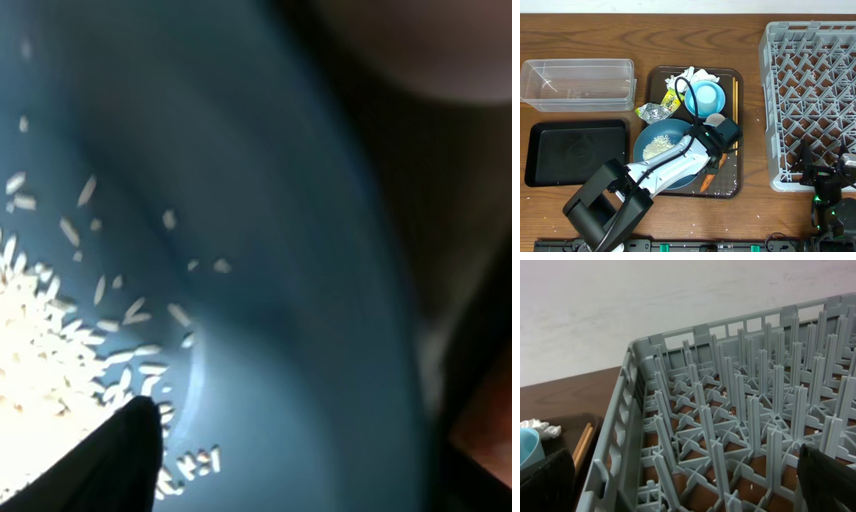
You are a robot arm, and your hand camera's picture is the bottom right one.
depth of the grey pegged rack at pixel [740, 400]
307 millimeters.
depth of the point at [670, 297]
536 millimeters.
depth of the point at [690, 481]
255 millimeters.
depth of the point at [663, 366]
465 millimeters.
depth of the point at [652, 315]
553 millimeters.
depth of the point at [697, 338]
466 millimeters.
